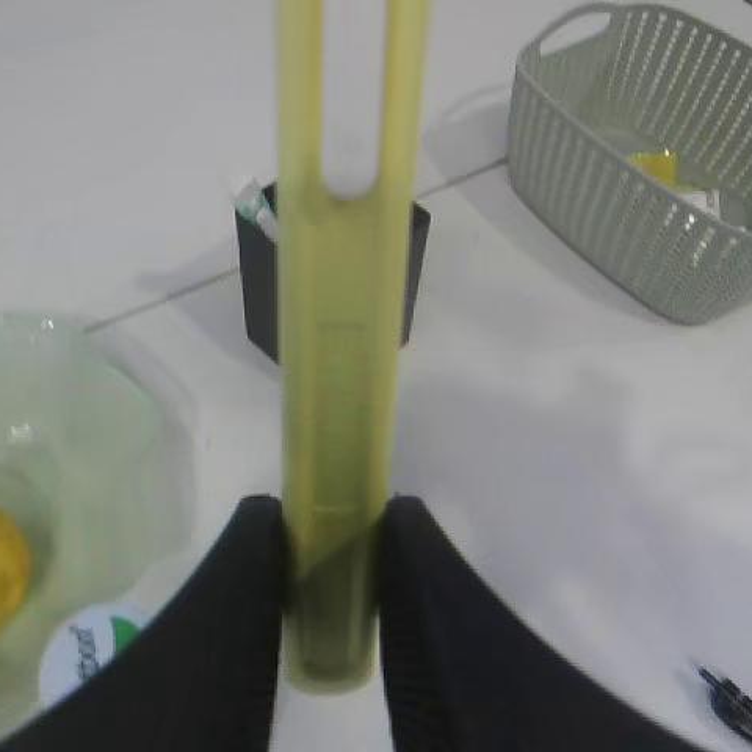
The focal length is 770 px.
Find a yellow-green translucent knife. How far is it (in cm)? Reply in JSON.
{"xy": [342, 254], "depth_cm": 8.9}
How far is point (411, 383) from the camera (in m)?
0.458
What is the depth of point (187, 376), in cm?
45.7
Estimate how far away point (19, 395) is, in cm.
41.6
